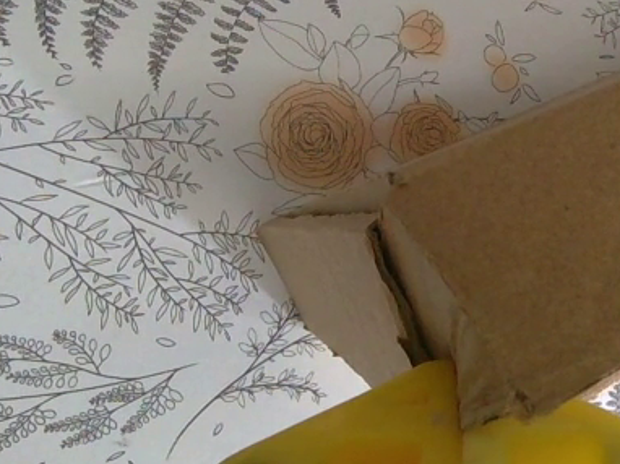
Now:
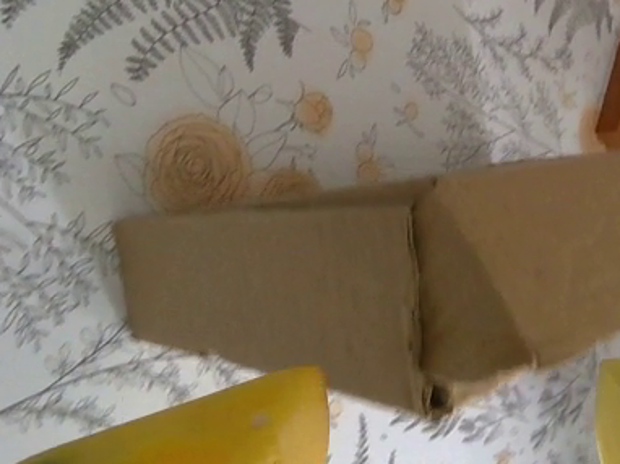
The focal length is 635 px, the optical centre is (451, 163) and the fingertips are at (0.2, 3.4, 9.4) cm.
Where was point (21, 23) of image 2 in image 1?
[108, 59]
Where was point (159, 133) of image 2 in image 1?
[268, 114]
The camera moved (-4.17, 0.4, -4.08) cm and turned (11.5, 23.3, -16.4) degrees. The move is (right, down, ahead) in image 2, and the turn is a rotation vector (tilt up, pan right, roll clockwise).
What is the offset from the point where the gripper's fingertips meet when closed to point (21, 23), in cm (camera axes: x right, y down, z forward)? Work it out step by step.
Match in image 1: (108, 59)
Lens distortion: small
With the camera's turn undone = (108, 59) rotated by (-11.5, -23.3, 16.4) degrees = (-274, 3)
Shift in x = -274 - 21 = -295 px
Pixels from centre = -274 - 451 = -725 px
Depth = (focal length × move right - pixels from centre × move ahead) / shift = (635 × (-4.17) - (-725) × (-4.08)) / (-295) = (-2647.95 - 2958) / (-295) = -5605.95 / (-295) = 19.0 cm
Right of the camera ≈ -13.1 cm
Down from the camera ≈ -4.2 cm
From the fingertips = (right, down, depth) - fingertips = (-13.1, -4.2, 19.0) - (0.2, 3.4, 9.4) = (-13.3, -7.6, 9.6) cm
Would closing now pinch that exact spot? no
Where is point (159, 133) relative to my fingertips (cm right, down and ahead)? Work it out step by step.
Match in image 1: (268, 114)
Lens distortion: small
With the camera's turn undone = (268, 114) rotated by (-11.5, -23.3, 16.4) degrees = (-56, 141)
Shift in x = -56 - 159 = -215 px
Pixels from centre = -56 - 451 = -507 px
Depth = (focal length × move right - pixels from centre × move ahead) / shift = (635 × (-4.17) - (-507) × (-4.08)) / (-215) = (-2647.95 - 2068.56) / (-215) = -4716.51 / (-215) = 21.9 cm
Right of the camera = (x - centre x) × depth / focal length = (159 - 451) × 21.9 / 635 = -10.1 cm
Down from the camera = (y - centre y) × depth / focal length = (133 - 163) × 21.9 / 635 = -1.0 cm
From the fingertips = (right, down, depth) - fingertips = (-10.1, -1.0, 21.9) - (0.2, 3.4, 9.4) = (-10.3, -4.4, 12.5) cm
Would closing now pinch that exact spot? no
